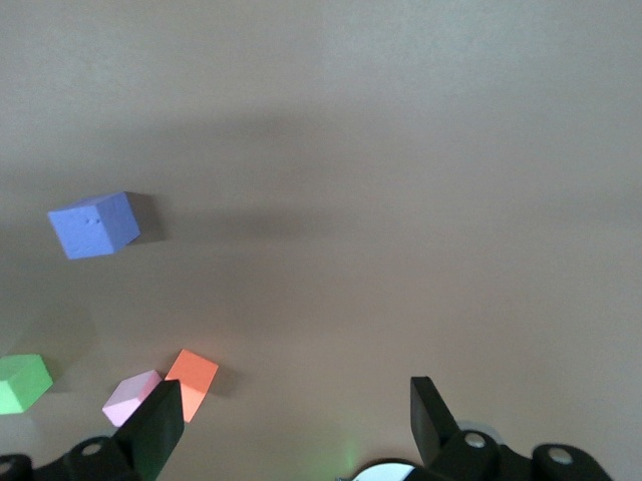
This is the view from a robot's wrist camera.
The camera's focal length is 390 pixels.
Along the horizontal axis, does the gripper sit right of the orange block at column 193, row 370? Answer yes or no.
yes
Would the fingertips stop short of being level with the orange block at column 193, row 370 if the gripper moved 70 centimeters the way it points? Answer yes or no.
no
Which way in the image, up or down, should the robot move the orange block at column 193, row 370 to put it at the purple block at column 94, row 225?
up
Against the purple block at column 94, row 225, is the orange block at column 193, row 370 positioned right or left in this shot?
right
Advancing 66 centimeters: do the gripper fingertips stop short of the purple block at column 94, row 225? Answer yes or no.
no
